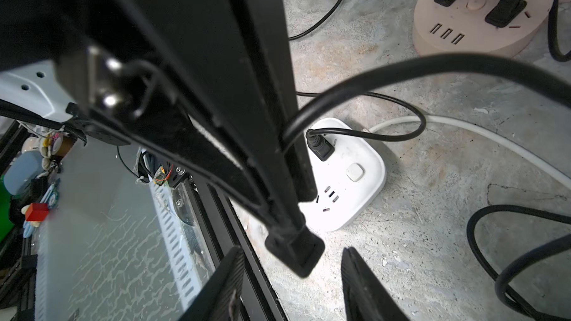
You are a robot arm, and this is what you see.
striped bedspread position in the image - Striped bedspread not visible.
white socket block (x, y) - (357, 188)
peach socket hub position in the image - (477, 28)
